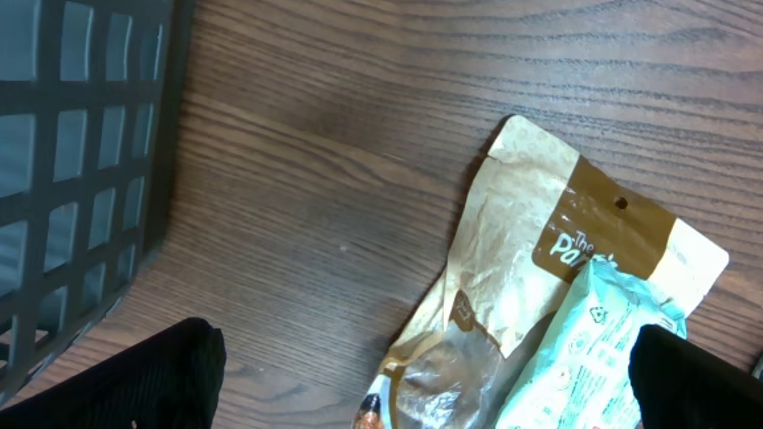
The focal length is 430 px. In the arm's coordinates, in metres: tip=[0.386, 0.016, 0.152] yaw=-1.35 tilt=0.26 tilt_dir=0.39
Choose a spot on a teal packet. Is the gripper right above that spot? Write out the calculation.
Teal packet: at (571, 393)
Spot straight below the gripper: (432, 197)
Gap right in the image ≈ 0.072 m
Gap up in the image ≈ -0.088 m
Image right, in the arm's axes = (cos(yaw), sin(yaw)) = (cos(-1.35), sin(-1.35)) = (0.219, -0.976)
Image up, in the arm's axes = (-sin(yaw), cos(yaw)) = (0.976, 0.219)
Move = gap right * image right + gap up * image up = 0.072 * (0.219, -0.976) + (-0.088) * (0.976, 0.219) = (-0.070, -0.090) m
Target = tip + move = (0.386, 0.016) + (-0.070, -0.090) = (0.316, -0.074) m
Length of the move = sqrt((-0.070)^2 + (-0.090)^2) = 0.114 m
Lined up (within 0.02 m)? 0.114 >= 0.02, so no
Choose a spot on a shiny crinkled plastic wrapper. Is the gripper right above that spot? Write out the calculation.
Shiny crinkled plastic wrapper: at (550, 217)
Spot straight below the gripper: (432, 197)
Gap right in the image ≈ 0.061 m
Gap up in the image ≈ -0.003 m
Image right, in the arm's axes = (cos(yaw), sin(yaw)) = (cos(-1.35), sin(-1.35)) = (0.219, -0.976)
Image up, in the arm's axes = (-sin(yaw), cos(yaw)) = (0.976, 0.219)
Move = gap right * image right + gap up * image up = 0.061 * (0.219, -0.976) + (-0.003) * (0.976, 0.219) = (0.010, -0.060) m
Target = tip + move = (0.386, 0.016) + (0.010, -0.060) = (0.396, -0.044) m
Length of the move = sqrt(0.010^2 + (-0.060)^2) = 0.061 m
Lined up (within 0.02 m)? 0.061 >= 0.02, so no
